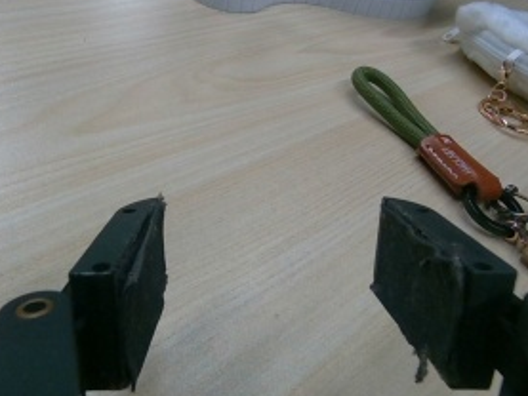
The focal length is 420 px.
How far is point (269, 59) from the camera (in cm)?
25.3
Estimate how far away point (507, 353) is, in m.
0.066
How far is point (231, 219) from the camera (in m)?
0.157
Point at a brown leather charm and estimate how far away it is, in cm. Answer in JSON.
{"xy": [462, 172], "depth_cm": 18.3}
